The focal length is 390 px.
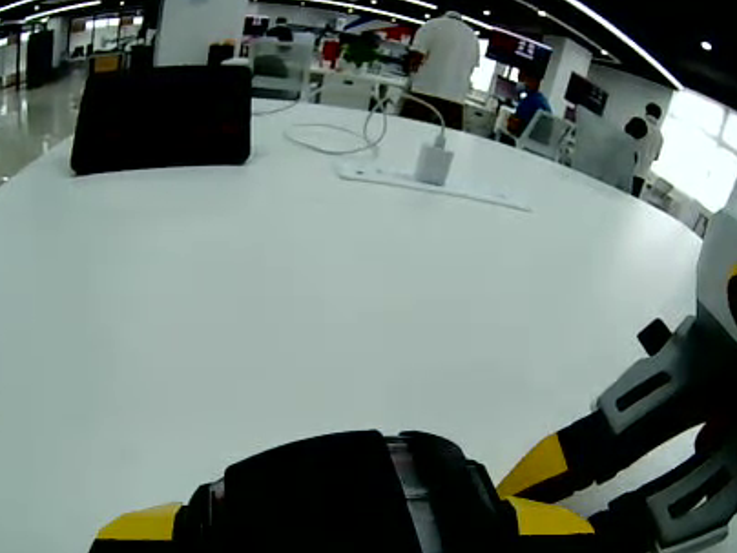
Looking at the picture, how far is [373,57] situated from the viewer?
3.091 metres

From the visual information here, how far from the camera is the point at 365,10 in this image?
5.295 m

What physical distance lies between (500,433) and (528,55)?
3954 millimetres

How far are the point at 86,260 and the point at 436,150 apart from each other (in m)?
0.435

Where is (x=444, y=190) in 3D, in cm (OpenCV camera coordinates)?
(9.6, -11.0, 48.0)

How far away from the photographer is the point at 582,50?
4.674 m

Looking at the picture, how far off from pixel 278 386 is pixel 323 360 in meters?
0.031

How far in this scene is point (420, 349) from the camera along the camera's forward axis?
22.7 centimetres

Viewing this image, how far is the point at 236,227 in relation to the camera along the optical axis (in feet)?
0.988

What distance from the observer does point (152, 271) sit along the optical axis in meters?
0.233

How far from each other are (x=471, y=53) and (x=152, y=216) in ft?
8.668

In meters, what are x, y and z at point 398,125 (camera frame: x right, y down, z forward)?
(0.066, -0.335, 0.809)

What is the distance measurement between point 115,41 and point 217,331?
5.864 m

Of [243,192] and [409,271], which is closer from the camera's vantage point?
[409,271]

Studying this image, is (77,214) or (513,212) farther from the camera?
(513,212)

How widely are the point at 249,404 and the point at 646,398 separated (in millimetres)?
181

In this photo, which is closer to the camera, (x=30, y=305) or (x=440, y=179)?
(x=30, y=305)

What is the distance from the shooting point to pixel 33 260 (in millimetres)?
214

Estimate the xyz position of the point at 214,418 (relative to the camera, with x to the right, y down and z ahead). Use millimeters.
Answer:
(-71, 64, 159)

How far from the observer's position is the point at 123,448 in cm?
13.2

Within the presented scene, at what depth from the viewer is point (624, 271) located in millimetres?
437

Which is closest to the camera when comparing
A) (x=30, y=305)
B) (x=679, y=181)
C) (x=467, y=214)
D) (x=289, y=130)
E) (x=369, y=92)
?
(x=30, y=305)

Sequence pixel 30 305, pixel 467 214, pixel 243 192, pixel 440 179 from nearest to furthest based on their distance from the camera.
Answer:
1. pixel 30 305
2. pixel 243 192
3. pixel 467 214
4. pixel 440 179
